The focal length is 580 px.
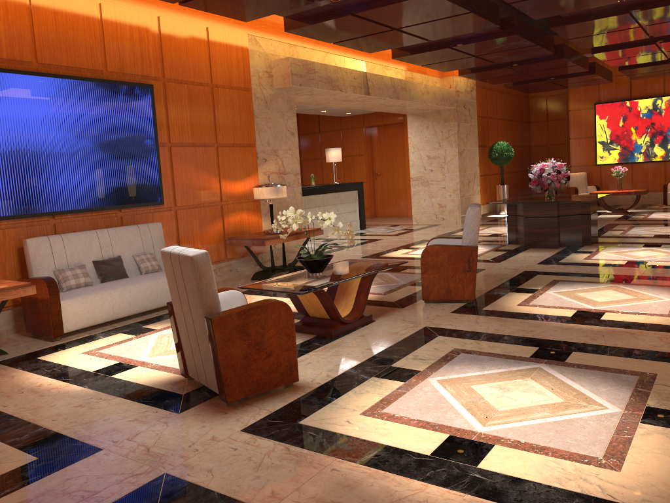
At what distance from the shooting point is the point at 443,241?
20.8ft

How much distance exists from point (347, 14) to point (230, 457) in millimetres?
5688

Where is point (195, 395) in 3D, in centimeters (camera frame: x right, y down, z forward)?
(-90, 108, 374)

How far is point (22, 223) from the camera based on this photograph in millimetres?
5805

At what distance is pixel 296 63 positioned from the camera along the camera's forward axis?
8.82 m

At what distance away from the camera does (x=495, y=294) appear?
20.0ft

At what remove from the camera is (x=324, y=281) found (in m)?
4.79

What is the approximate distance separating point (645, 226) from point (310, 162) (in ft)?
32.5

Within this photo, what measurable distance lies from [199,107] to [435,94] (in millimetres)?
6675

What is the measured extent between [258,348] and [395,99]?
860cm

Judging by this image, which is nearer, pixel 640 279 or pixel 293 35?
pixel 640 279

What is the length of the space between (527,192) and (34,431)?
1803cm

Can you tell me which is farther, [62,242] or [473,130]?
[473,130]

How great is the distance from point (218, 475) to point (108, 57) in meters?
5.34

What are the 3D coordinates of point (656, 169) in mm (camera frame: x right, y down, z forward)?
(8660, -1569, 15612)

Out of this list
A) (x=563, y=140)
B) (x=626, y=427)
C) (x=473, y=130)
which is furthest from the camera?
(x=563, y=140)

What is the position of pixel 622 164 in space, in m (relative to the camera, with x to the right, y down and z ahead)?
(7.97, -1.76, 16.08)

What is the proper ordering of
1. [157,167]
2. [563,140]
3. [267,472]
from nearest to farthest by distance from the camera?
1. [267,472]
2. [157,167]
3. [563,140]

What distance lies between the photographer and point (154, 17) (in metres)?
7.07

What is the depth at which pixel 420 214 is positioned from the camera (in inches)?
574

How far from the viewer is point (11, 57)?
5.69m

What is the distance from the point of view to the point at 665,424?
9.60ft

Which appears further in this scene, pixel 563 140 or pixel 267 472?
pixel 563 140
